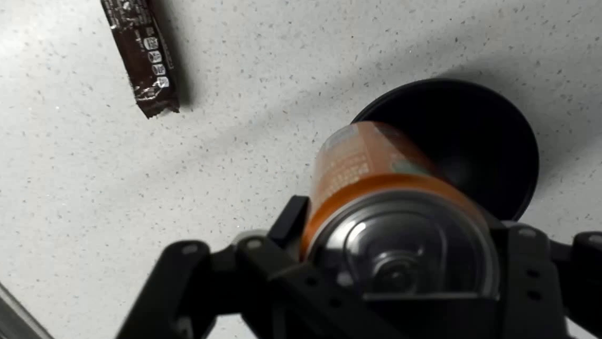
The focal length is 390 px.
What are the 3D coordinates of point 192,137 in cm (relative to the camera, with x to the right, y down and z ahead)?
(-8.3, -2.5, 29.8)

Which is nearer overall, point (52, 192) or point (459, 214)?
point (459, 214)

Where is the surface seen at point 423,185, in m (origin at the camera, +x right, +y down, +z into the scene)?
(0.035, 0.005, 0.111)

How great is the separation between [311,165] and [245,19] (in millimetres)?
114

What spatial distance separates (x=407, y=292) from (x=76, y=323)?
1.284 ft

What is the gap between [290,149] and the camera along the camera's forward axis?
29.6 cm

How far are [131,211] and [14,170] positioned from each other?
3.89 inches

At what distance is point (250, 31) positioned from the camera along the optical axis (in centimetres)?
26.5

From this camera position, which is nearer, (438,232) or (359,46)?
(438,232)

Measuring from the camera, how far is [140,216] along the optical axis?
1.081 ft

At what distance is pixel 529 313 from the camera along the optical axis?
0.082 meters

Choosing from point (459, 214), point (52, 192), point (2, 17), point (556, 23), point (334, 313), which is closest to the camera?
point (334, 313)

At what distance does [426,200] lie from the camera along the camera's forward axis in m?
0.110

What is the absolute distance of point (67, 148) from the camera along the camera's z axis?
0.309 m

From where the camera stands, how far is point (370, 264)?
111 millimetres

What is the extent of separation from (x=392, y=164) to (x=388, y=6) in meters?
0.169

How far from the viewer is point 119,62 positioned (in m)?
0.279

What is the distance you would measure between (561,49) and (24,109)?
387 mm

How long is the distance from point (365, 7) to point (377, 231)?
0.190 m

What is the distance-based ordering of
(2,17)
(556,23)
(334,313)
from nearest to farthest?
(334,313), (556,23), (2,17)

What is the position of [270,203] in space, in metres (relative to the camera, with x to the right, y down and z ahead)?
(-0.025, 0.028, 0.316)

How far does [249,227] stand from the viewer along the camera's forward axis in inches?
12.84
